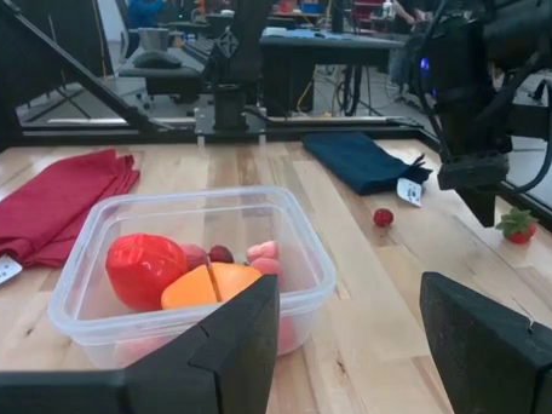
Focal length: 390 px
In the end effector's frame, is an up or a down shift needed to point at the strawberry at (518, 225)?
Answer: down
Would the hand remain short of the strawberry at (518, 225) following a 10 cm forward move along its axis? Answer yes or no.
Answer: Yes.
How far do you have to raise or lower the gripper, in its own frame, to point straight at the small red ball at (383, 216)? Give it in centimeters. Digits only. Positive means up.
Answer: -10.0
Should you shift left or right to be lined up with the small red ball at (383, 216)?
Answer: right
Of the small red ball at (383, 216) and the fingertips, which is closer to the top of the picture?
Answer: The small red ball at (383, 216).
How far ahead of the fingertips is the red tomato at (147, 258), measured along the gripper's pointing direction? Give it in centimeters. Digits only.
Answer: 16.6
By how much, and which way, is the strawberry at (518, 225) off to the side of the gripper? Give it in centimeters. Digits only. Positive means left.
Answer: -21.7
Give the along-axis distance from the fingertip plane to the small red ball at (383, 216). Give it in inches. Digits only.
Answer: 13.1
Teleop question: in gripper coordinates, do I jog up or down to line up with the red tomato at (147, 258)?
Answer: down
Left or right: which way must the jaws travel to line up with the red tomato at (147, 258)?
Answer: left
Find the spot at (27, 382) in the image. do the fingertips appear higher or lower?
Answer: Higher.
